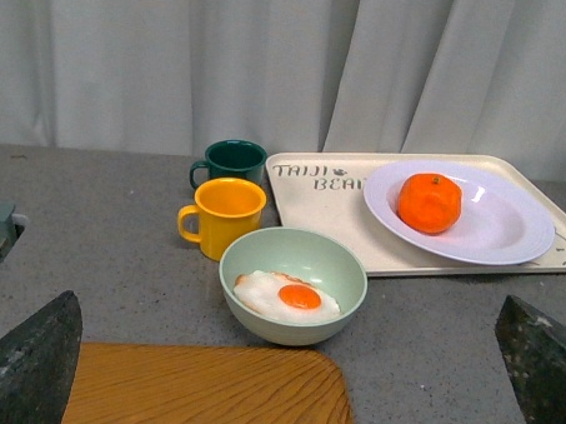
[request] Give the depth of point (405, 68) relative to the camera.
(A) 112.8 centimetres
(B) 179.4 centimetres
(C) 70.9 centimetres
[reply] (C)
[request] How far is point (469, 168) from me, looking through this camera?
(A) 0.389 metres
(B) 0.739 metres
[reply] (B)
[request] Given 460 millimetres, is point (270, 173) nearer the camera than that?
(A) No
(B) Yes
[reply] (A)
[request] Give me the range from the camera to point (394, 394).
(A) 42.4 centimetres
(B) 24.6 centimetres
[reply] (A)
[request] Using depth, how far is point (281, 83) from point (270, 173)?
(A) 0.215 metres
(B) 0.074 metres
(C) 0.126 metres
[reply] (C)
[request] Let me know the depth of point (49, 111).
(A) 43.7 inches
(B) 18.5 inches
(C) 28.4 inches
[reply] (C)
